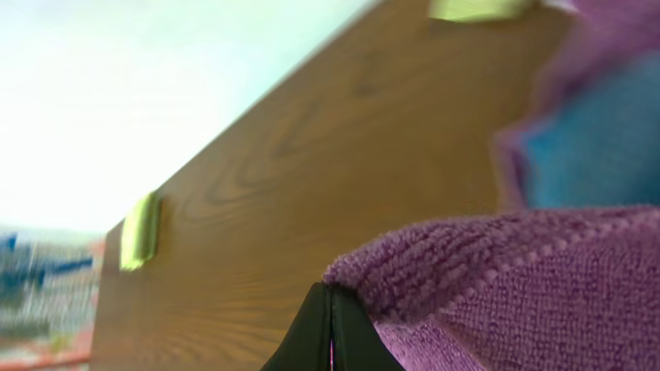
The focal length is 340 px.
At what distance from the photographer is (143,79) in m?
0.472

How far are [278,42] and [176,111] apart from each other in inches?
9.00

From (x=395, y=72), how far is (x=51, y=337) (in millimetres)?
1235

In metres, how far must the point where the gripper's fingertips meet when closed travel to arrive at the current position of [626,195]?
0.167

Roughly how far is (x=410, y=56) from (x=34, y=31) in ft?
1.430

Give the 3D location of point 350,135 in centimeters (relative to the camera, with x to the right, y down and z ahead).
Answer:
(2.4, -5.0, 34.8)

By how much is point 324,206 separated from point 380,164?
81mm

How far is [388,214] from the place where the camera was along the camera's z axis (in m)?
0.295

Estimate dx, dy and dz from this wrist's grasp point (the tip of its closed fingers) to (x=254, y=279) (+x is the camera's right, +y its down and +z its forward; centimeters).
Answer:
(-9.2, 8.7, 33.0)

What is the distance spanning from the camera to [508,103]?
9.35 inches

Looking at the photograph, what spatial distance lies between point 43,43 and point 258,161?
0.971 feet

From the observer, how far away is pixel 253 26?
0.394 meters

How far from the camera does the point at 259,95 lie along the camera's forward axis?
0.509 metres

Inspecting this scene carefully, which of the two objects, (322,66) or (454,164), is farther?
(322,66)

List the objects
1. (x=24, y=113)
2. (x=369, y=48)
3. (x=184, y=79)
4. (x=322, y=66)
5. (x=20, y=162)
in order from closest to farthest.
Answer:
1. (x=369, y=48)
2. (x=322, y=66)
3. (x=184, y=79)
4. (x=24, y=113)
5. (x=20, y=162)

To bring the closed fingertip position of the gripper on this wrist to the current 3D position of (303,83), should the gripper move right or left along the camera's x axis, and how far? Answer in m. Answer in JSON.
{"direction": "left", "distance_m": 0.029}

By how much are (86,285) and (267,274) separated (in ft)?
3.178

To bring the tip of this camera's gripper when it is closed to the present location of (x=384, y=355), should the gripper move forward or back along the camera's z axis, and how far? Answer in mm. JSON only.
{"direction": "back", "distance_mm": 38}

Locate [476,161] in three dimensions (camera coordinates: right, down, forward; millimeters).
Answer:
(111, -17, 247)

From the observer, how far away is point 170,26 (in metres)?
0.390

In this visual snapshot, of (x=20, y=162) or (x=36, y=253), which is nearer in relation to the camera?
(x=20, y=162)

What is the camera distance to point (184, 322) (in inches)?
21.68

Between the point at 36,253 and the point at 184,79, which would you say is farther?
the point at 36,253

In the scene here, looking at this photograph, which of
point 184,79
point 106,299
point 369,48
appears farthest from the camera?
point 106,299

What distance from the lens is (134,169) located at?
0.718 m

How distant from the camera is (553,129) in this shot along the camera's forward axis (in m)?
0.204

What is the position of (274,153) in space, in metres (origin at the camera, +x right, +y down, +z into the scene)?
(-0.069, -0.041, 0.445)
